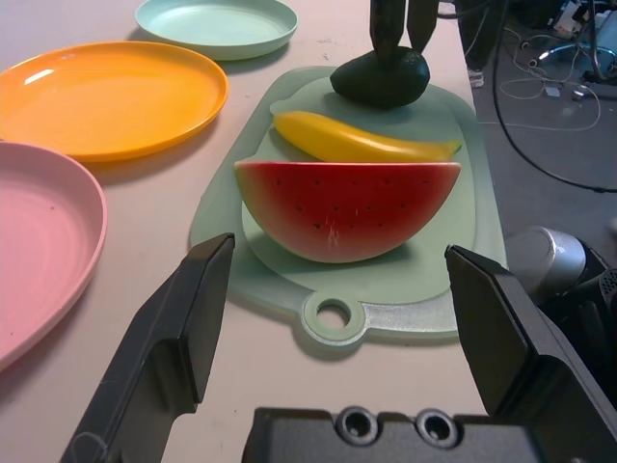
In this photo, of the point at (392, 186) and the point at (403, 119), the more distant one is the point at (403, 119).
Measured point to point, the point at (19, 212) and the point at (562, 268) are 46 centimetres apart.
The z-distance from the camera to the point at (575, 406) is 7 centimetres.
